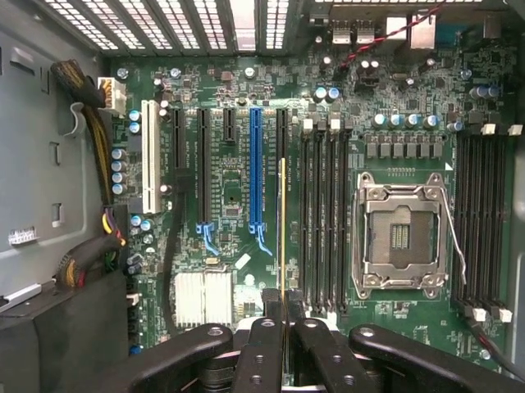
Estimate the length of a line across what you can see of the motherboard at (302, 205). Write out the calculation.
True size ≈ 30.8 cm
Edge pixels: (126, 205), (509, 205)
Size in the image = 509 - 126 = 383 px
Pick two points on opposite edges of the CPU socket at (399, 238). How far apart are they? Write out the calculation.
True size ≈ 8.3 cm
Edge pixels: (399, 184), (399, 288)
Size in the image = 288 - 184 = 104 px
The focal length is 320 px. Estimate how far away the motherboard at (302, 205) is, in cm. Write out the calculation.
Depth = focal length * true size / size in the image = 320 * 30.8 / 383 = 25.7 cm
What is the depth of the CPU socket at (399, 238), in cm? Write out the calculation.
Depth = focal length * true size / size in the image = 320 * 8.3 / 104 = 25.5 cm
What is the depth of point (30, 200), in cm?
17.8
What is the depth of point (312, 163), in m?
0.255
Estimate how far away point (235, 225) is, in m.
0.260
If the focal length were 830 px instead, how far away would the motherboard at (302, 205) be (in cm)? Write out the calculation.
Depth = focal length * true size / size in the image = 830 * 30.8 / 383 = 66.7 cm
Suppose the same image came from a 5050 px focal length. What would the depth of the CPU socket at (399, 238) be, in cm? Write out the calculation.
Depth = focal length * true size / size in the image = 5050 * 8.3 / 104 = 403.0 cm
